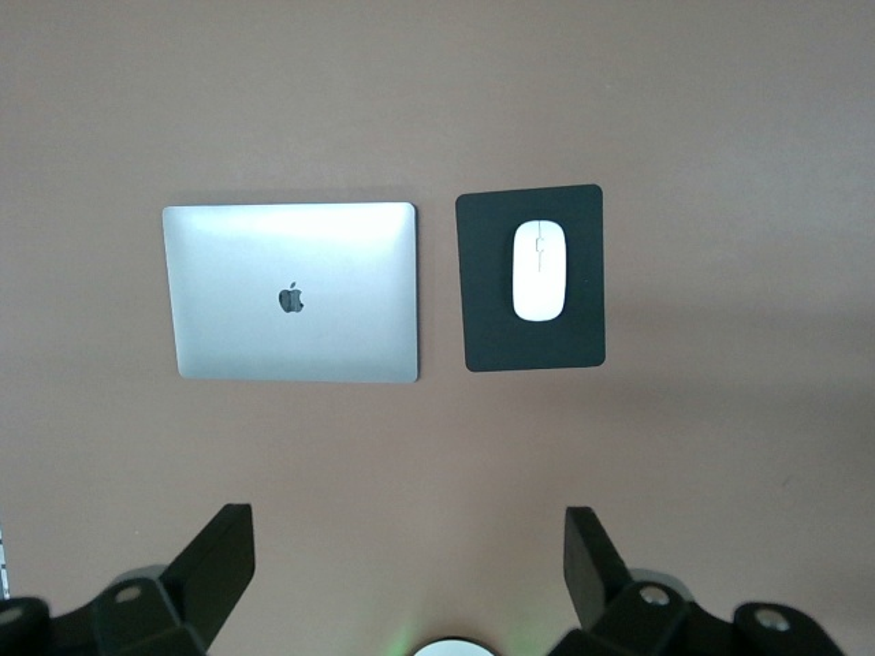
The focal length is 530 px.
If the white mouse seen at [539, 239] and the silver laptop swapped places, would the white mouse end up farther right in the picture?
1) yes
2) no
2
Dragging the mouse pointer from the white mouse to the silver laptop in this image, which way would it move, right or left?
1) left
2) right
1
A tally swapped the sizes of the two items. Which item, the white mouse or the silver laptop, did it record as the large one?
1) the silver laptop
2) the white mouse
2
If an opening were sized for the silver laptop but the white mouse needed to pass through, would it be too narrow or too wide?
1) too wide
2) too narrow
1
